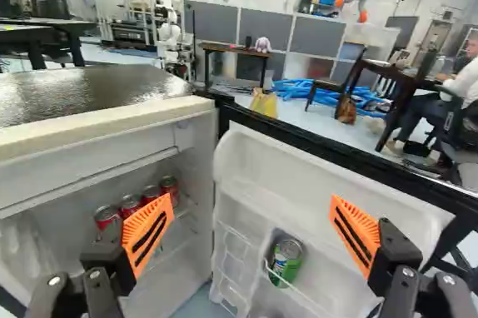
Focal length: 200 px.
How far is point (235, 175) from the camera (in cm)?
46.5
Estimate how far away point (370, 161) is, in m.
0.296
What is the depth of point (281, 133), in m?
0.377
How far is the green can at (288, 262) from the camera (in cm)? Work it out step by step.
True size ≈ 6.1 cm
Opposite edges: (272, 260), (300, 265)
Apparent size = sqrt((300 - 272)^2 + (265 - 260)^2) = 28 px
Depth = focal length * true size / apparent size = 200 * 6.1 / 28 = 43.6 cm
